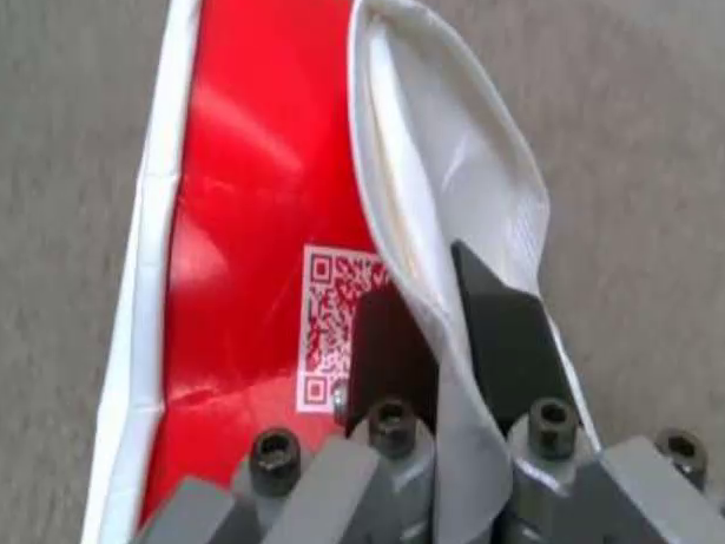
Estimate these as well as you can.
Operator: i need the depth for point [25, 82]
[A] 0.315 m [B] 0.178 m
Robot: B
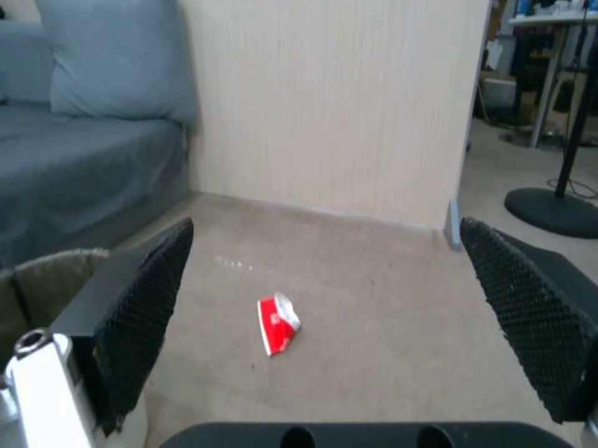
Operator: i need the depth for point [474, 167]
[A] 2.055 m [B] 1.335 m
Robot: A
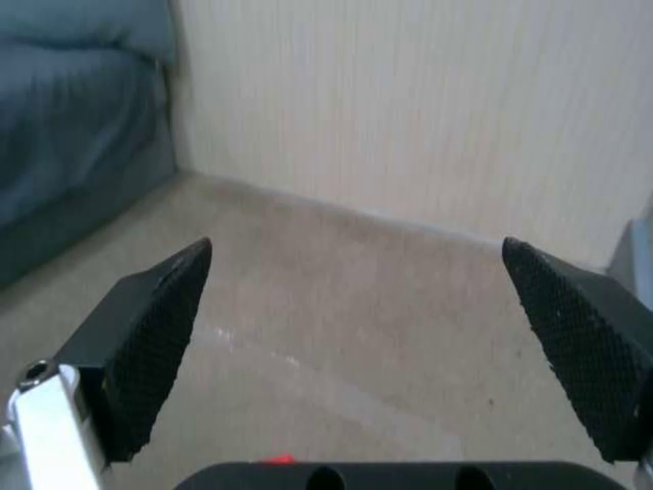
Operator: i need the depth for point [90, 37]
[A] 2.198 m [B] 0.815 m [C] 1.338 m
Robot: B
